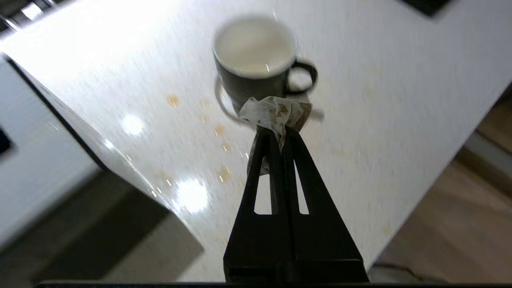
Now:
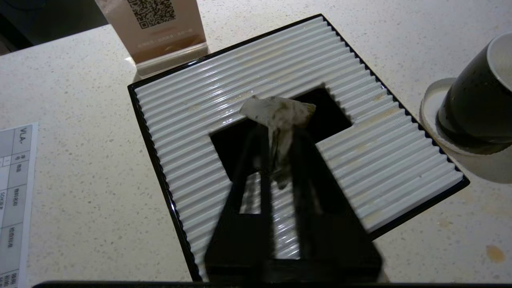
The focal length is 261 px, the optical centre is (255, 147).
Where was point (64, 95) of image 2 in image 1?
out of view
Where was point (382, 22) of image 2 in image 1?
[178, 20]
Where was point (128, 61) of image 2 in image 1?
out of view
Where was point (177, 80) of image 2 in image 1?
out of view
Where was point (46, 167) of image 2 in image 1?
out of view
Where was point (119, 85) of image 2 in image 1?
out of view
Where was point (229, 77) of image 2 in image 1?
out of view
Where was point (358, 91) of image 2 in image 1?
[21, 117]
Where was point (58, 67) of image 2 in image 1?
out of view
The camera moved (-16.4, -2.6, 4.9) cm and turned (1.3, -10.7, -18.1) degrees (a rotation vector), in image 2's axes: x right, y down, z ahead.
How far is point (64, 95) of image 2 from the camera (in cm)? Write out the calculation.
Match in image 1: out of view, so can't triangulate
Estimated depth ≈ 33.0 cm
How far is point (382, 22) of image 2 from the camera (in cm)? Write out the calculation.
Match in image 1: (178, 20)
Lens distortion: small
With the camera's turn undone = (178, 20) rotated by (-1.3, 10.7, 18.1) degrees = (269, 20)
Shift in x = 269 − 382 = -113 px
Pixels from centre = 269 − 255 = 14 px
Depth = (focal length × move right − pixels from centre × move ahead) ÷ shift = (261 × (-16.4) − 14 × 4.9) ÷ (-113) = (-4280.4 − 68.6) ÷ (-113) = -4349 ÷ (-113) = 38.5 cm
